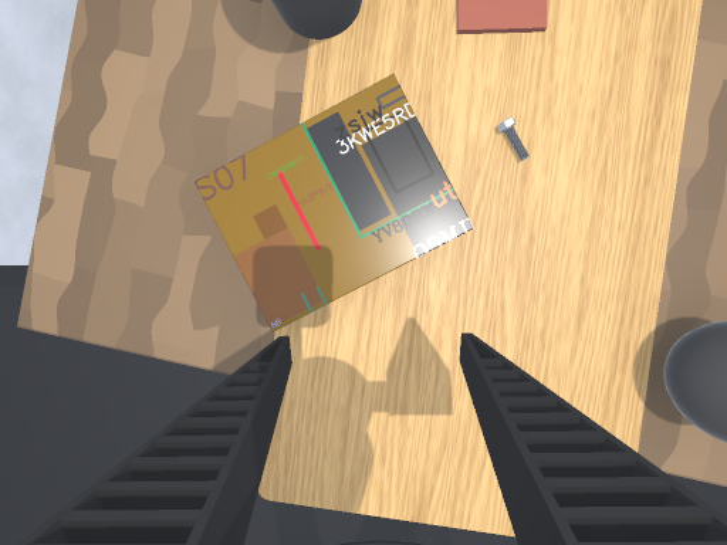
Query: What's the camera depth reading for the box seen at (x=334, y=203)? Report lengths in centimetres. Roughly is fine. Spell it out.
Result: twenty-three centimetres
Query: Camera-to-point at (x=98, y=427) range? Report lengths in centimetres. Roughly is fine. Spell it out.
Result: one hundred twenty-two centimetres
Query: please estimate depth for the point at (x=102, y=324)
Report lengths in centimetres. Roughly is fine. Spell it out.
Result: twenty-six centimetres
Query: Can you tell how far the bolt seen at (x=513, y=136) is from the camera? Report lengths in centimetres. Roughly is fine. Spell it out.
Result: twenty-three centimetres
